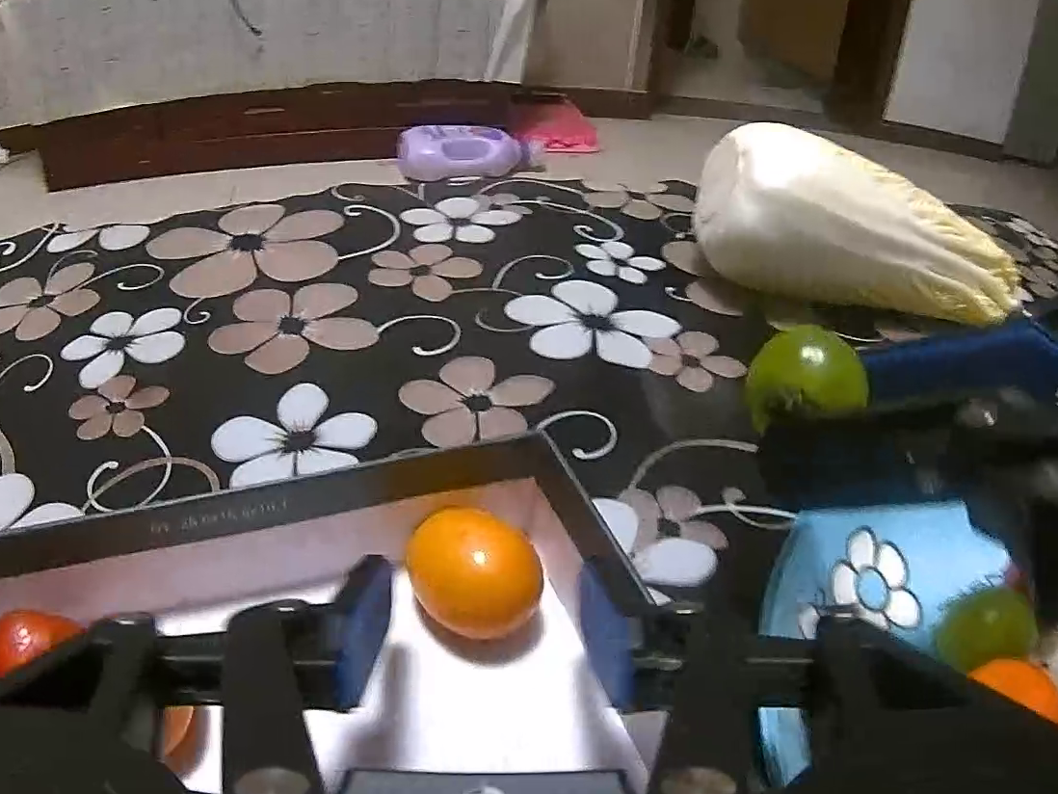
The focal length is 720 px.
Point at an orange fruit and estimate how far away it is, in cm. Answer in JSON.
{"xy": [477, 587], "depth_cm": 16.8}
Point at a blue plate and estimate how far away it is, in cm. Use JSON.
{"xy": [865, 572], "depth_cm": 20.2}
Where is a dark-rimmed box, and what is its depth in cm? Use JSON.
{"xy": [258, 515], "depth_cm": 18.1}
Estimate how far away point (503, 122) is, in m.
1.642
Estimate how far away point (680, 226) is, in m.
0.414
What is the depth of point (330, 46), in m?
1.433
